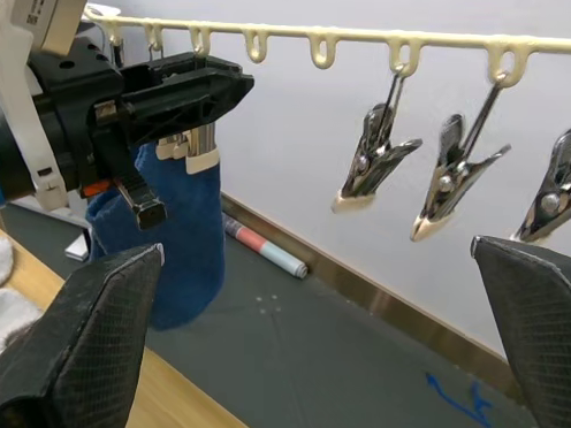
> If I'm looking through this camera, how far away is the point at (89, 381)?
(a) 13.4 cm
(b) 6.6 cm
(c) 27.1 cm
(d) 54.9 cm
(b)
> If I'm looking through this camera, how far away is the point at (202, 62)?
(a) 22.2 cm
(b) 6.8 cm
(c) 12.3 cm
(a)
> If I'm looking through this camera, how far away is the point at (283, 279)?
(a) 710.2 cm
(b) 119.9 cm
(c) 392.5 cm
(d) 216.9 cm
(b)
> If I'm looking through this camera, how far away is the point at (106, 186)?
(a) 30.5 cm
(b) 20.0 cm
(b)
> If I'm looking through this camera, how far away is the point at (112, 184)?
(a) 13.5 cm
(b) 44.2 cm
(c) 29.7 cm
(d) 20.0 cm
(d)
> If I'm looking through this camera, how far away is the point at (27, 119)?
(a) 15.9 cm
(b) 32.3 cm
(a)
